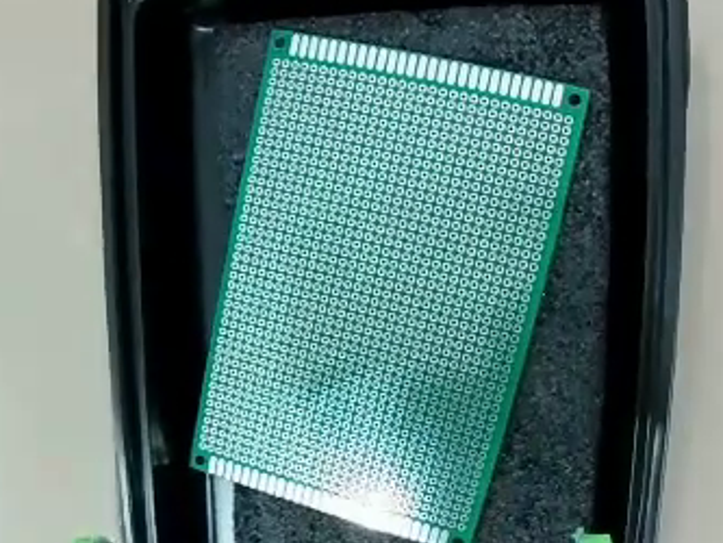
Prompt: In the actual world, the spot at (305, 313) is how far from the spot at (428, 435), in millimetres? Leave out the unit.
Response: 44

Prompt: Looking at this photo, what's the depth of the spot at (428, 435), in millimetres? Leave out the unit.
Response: 194

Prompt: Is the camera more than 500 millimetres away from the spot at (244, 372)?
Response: Nope

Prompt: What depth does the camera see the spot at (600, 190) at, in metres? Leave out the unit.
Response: 0.181

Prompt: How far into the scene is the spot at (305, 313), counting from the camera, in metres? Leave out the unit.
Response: 0.199

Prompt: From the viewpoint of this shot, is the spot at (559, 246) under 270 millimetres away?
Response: Yep

